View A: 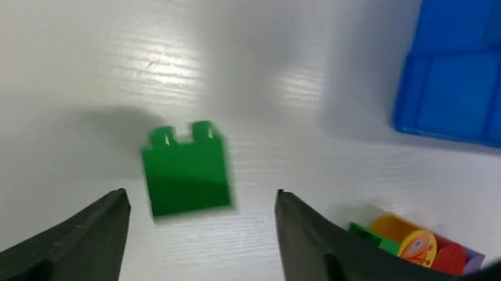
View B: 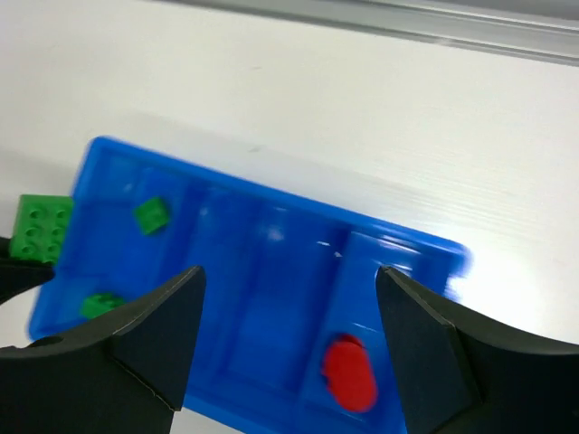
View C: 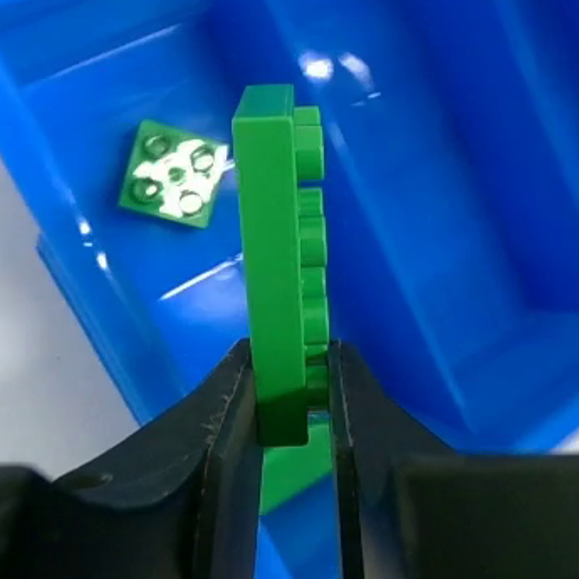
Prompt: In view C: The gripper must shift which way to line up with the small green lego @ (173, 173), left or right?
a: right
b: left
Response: b

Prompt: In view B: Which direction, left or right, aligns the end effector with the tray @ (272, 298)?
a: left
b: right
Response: a

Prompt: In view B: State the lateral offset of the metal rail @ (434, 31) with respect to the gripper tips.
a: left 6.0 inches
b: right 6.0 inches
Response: b

